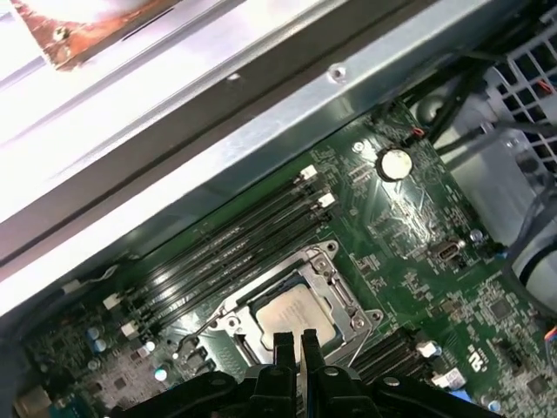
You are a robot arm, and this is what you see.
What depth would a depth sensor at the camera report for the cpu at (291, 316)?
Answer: Around 0.223 m.
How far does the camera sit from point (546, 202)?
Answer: Around 0.179 m.
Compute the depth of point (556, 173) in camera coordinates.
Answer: Around 0.238 m.
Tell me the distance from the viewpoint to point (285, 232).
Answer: Around 0.229 m.
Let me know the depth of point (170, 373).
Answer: Around 0.228 m.
